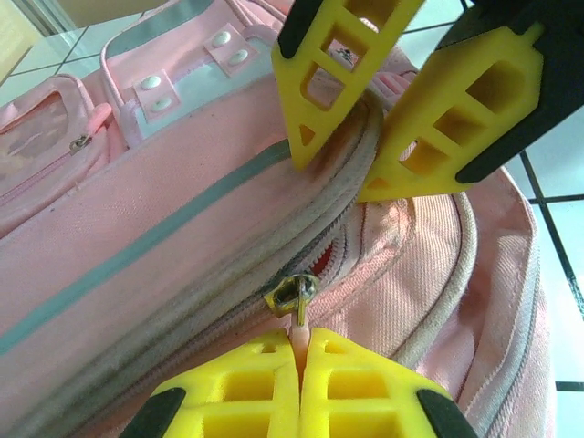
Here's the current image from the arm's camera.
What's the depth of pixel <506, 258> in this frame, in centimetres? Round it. 13
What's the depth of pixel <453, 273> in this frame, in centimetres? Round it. 12
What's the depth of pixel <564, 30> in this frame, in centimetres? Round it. 7
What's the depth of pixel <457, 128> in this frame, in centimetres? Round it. 10
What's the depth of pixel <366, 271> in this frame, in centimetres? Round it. 11
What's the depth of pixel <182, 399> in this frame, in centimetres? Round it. 6
